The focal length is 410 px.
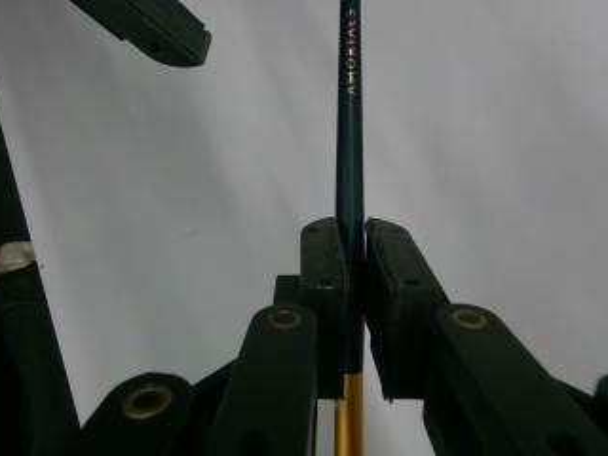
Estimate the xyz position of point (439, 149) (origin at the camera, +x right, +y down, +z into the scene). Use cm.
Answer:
(6.3, -3.6, 18.9)

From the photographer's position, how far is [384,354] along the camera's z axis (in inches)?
3.15

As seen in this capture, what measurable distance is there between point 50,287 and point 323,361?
0.162 metres

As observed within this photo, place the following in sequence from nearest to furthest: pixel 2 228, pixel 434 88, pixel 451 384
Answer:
pixel 451 384, pixel 434 88, pixel 2 228

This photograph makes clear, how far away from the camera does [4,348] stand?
0.269 meters

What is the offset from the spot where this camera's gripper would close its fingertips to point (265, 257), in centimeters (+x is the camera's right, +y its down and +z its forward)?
(-2.9, 0.7, 7.1)

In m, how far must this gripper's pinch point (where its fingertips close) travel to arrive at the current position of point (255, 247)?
0.080

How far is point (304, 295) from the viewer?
0.075 meters

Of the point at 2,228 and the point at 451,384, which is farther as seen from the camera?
the point at 2,228

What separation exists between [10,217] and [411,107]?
28.0 centimetres

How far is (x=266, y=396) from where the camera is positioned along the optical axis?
54 millimetres

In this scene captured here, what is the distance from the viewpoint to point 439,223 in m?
0.181

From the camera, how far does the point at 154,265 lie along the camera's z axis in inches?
7.34

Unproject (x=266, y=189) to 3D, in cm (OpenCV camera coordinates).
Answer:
(-1.7, -1.8, 19.1)

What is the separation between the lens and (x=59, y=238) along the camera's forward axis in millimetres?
193

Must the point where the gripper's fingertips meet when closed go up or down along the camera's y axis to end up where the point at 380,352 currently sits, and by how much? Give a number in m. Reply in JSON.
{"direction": "down", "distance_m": 0.019}

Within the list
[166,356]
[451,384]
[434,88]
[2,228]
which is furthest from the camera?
[2,228]

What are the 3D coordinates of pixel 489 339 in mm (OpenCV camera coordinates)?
(29, 17, 64)

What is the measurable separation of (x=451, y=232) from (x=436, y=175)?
27mm

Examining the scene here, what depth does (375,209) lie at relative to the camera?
0.185 meters

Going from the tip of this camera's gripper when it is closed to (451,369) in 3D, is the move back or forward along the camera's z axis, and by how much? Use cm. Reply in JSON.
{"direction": "back", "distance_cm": 5.0}

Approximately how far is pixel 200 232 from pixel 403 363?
132mm

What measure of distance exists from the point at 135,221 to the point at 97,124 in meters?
0.056

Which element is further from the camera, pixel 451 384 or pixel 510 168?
pixel 510 168

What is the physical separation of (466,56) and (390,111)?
0.048 metres

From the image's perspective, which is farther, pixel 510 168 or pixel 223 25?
pixel 223 25

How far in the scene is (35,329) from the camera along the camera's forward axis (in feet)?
0.894
